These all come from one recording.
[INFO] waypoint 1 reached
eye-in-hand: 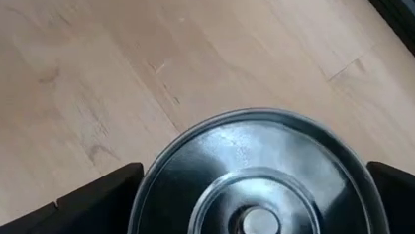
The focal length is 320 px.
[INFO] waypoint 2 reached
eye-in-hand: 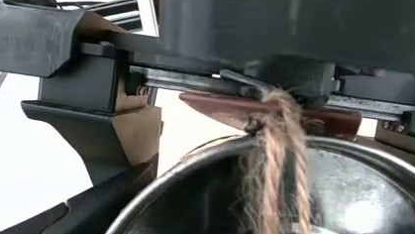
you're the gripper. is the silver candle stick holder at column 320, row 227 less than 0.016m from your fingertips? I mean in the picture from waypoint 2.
no

